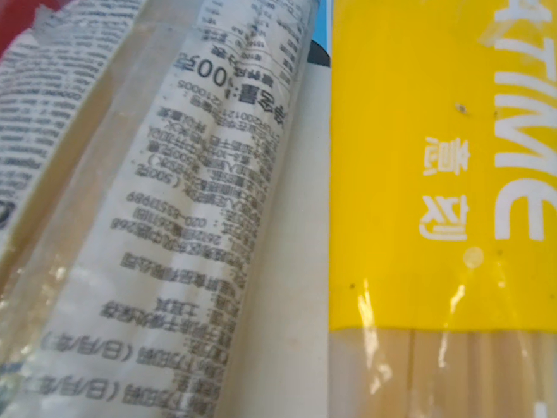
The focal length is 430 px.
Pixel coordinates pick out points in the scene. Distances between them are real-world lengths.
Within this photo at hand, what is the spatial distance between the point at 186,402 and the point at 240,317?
26mm

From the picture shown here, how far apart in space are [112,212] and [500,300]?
9.2 cm

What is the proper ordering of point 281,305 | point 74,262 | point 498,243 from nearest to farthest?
1. point 498,243
2. point 74,262
3. point 281,305

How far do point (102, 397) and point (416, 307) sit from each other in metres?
0.065

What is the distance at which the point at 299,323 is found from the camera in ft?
0.443

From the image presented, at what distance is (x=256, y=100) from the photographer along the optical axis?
0.153 m

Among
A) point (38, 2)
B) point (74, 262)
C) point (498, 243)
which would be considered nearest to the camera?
point (498, 243)

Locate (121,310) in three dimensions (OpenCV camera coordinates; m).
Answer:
(-0.031, 0.021, 0.107)

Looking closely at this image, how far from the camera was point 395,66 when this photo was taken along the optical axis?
0.084 meters

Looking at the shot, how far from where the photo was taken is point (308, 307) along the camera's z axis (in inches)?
5.43

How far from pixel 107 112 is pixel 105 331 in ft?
0.189

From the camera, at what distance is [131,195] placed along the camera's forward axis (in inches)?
4.84

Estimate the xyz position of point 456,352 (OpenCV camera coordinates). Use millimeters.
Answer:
(28, 22, 64)

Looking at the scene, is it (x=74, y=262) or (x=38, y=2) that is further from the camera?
(x=38, y=2)

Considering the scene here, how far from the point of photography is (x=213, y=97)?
0.146 metres

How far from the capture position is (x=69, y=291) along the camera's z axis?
0.109 metres

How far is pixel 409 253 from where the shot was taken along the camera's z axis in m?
0.072

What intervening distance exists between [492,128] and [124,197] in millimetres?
88

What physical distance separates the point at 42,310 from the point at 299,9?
0.436ft

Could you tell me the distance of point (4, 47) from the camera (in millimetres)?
185

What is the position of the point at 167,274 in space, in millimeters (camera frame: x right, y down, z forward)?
(-24, 15, 115)

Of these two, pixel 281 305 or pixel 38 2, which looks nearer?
pixel 281 305

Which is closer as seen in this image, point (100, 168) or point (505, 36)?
point (505, 36)
